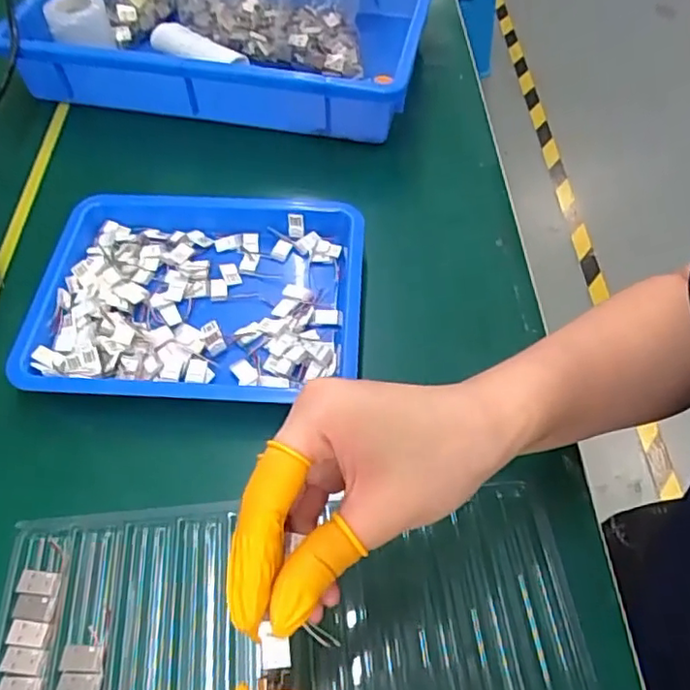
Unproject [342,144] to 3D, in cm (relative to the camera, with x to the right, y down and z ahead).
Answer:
(-0.2, -17.6, 54.1)

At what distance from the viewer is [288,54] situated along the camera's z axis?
573mm

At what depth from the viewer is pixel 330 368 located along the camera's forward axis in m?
0.39

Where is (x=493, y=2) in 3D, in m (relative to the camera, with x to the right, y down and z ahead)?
(0.482, -1.111, 2.007)

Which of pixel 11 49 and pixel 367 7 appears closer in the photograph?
pixel 11 49

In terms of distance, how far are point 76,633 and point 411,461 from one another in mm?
206

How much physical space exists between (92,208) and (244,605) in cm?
35.2

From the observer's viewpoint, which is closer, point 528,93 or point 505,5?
point 528,93

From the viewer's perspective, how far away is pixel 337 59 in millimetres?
572

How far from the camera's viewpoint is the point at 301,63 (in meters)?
0.57

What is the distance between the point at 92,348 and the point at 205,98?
25.8 centimetres

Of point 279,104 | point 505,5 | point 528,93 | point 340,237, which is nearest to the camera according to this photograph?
point 340,237

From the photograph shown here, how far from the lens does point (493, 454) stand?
9.21 inches

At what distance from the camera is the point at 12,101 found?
1.893 ft

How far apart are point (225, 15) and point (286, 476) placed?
565 millimetres

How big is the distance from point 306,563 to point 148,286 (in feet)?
0.92

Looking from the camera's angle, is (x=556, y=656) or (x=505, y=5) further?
(x=505, y=5)

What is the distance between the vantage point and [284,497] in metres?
0.22

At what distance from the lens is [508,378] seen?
10.35 inches

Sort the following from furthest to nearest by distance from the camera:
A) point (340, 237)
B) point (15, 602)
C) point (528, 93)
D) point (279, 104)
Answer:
point (528, 93) → point (279, 104) → point (340, 237) → point (15, 602)

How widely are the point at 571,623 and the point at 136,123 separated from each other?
20.97 inches

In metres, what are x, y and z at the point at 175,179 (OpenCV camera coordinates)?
(-0.160, -0.156, 0.576)

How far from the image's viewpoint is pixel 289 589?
0.712 ft
